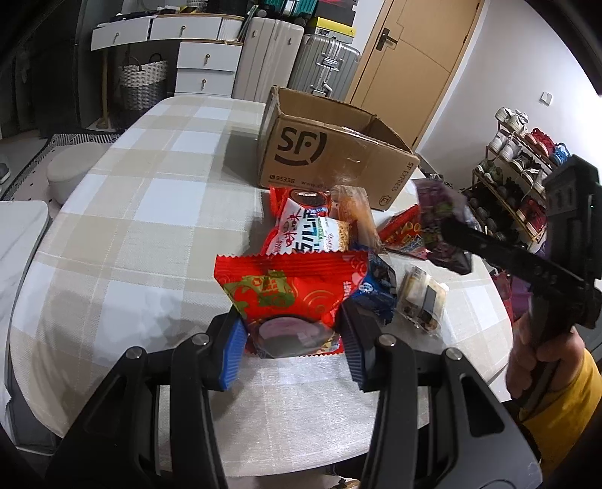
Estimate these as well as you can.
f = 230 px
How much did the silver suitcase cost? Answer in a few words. Can't tell from the photo.
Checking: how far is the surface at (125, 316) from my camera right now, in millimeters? around 157 millimetres
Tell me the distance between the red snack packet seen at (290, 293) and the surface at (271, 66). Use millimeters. around 1513 millimetres
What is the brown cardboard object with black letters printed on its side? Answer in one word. Box
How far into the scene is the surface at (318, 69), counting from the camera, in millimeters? around 1189 millimetres
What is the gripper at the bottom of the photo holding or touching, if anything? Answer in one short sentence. It is holding a shiny red snack packet.
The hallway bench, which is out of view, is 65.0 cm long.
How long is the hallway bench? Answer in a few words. 65.0 cm
